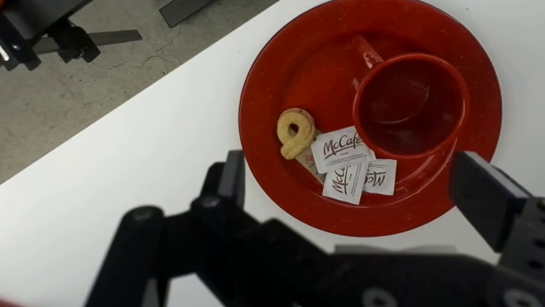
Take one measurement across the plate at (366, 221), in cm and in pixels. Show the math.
True size ≈ 27.6 cm
Opposite edges: (288, 213), (448, 14)
Size in pixels = √((448 - 288)² + (213 - 14)²) = 255 px
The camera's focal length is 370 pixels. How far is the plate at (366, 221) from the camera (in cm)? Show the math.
Distance = focal length · true size / size in pixels = 370 · 27.6 / 255 = 40.0 cm
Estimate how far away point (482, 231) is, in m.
0.138
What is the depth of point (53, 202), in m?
0.509
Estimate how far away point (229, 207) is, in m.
0.112
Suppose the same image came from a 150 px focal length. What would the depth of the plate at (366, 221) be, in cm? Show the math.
Distance = focal length · true size / size in pixels = 150 · 27.6 / 255 = 16.2 cm
